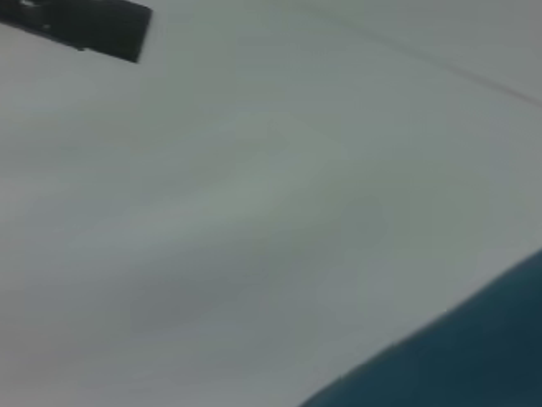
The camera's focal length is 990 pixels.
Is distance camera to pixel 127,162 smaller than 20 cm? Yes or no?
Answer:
no
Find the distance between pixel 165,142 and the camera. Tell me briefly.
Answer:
From the lens, pixel 165,142 is about 52.0 cm away.
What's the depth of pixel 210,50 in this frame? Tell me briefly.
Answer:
From the viewpoint of this photo, pixel 210,50 is 61.9 cm away.
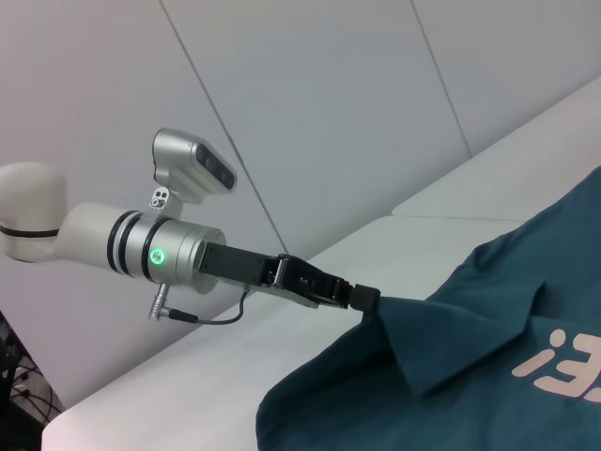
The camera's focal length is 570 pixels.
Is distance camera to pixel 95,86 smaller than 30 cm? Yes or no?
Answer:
no
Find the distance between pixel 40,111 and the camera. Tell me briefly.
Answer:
From the lens, pixel 40,111 is about 76.9 cm away.
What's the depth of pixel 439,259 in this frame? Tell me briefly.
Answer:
From the viewpoint of this photo, pixel 439,259 is 66.4 cm away.
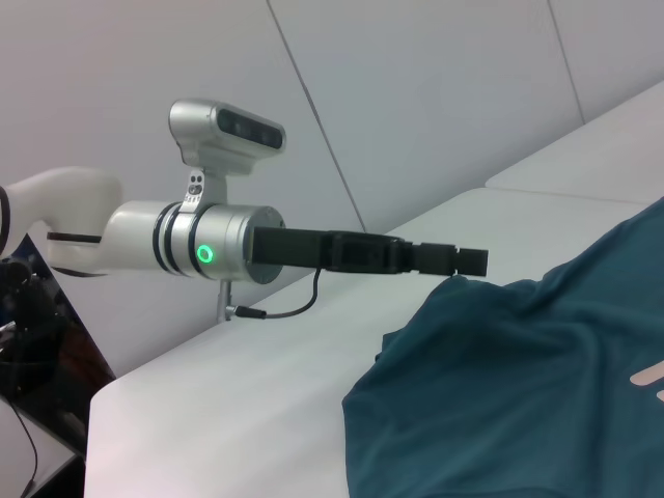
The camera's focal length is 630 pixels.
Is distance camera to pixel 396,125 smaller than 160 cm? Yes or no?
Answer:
yes
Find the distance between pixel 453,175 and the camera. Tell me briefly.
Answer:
From the lens, pixel 453,175 is about 95.1 cm away.
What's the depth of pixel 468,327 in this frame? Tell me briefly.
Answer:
From the viewpoint of this photo, pixel 468,327 is 48.9 cm away.
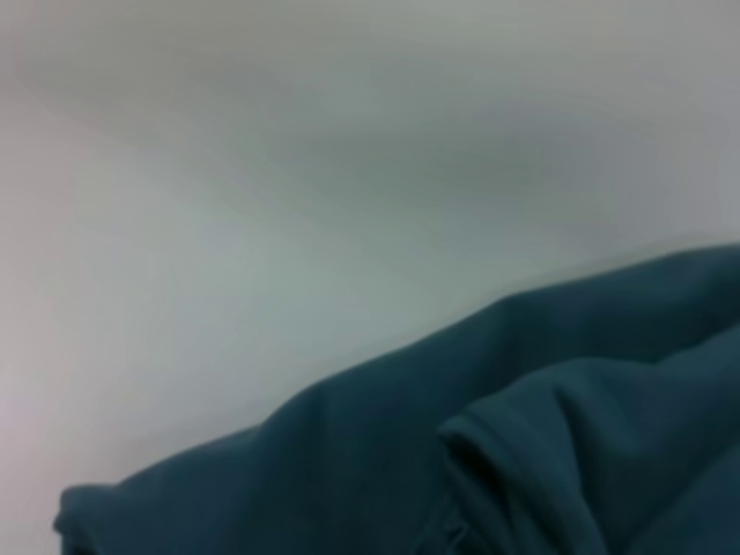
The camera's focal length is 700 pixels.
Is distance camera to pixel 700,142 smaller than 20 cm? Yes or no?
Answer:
no
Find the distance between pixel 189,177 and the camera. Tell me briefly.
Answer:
From the lens, pixel 189,177 is about 25.5 cm away.
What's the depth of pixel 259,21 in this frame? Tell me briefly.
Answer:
From the viewpoint of this photo, pixel 259,21 is 30.6 cm away.
